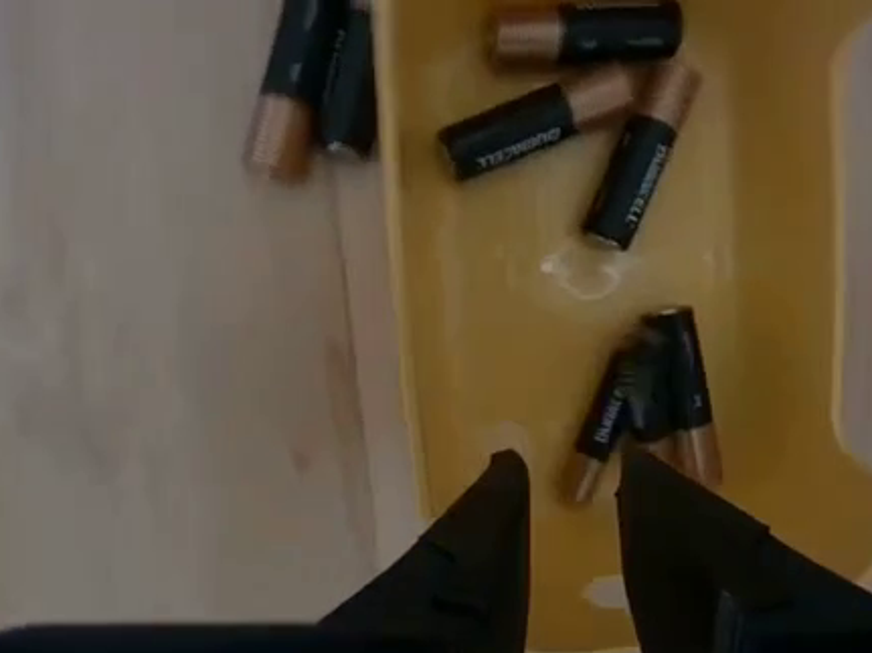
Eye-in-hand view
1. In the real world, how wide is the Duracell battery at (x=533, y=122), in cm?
around 1.4 cm
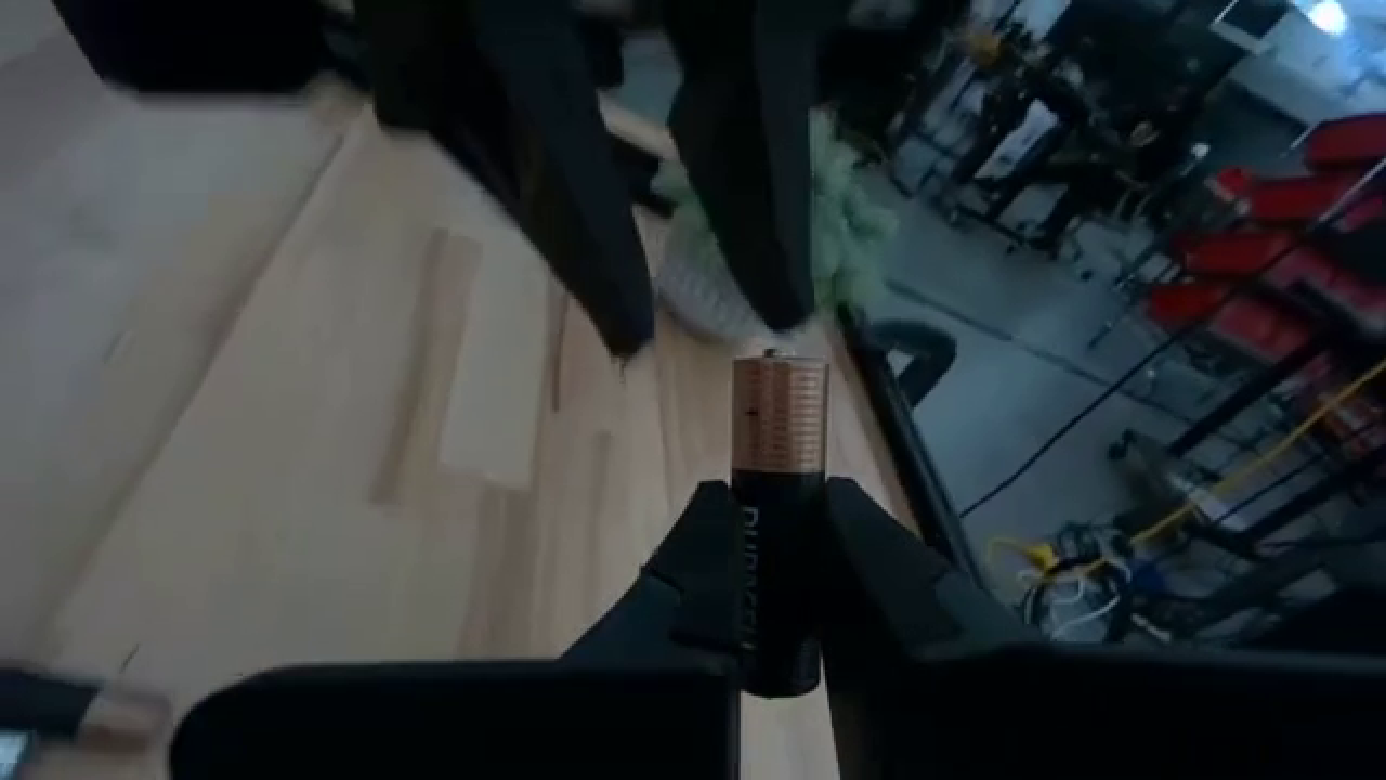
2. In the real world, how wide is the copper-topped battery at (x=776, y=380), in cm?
around 1.3 cm
